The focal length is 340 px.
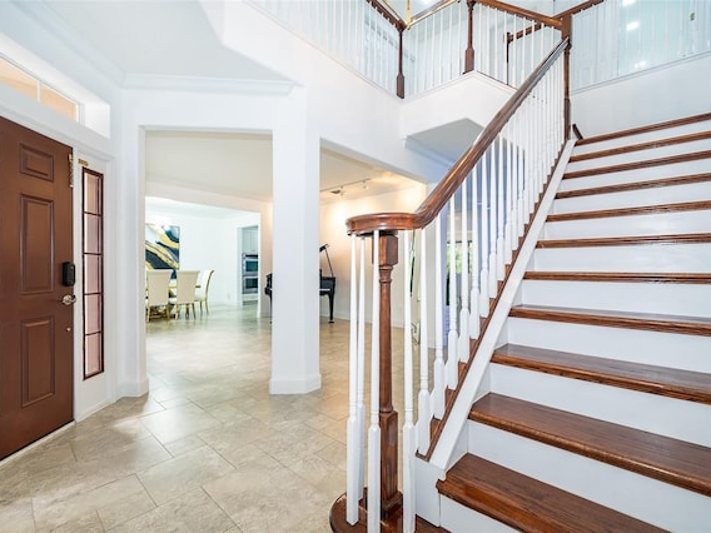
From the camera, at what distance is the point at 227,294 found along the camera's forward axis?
964cm

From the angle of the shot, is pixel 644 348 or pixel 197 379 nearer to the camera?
pixel 644 348

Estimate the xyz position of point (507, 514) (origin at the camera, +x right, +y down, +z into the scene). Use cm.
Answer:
(47, 76, 105)

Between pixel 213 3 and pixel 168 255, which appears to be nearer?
pixel 213 3

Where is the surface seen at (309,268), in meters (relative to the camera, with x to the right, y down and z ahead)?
(-0.39, 0.02, 2.92)

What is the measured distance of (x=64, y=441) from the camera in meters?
2.09

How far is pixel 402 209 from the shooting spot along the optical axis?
605 centimetres

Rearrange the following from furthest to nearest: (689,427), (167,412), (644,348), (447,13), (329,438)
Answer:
(447,13)
(167,412)
(329,438)
(644,348)
(689,427)

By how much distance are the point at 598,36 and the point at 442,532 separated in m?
5.29

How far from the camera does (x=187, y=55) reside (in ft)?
8.09

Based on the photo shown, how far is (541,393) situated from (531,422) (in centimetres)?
19

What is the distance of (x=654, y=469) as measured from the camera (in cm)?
97

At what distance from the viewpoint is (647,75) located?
11.7 ft

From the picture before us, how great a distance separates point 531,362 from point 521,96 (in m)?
1.52

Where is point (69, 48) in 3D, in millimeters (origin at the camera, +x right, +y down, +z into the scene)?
(-1883, -1440, 2269)

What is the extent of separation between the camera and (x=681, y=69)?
3.38m

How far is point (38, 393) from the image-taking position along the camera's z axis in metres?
2.08

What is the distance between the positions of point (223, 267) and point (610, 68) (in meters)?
9.10

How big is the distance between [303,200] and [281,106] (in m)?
0.81

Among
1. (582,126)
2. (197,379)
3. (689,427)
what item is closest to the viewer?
(689,427)

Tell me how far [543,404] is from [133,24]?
10.2ft

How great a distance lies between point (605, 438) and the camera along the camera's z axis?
3.70ft

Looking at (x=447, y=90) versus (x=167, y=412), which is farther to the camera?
(x=447, y=90)
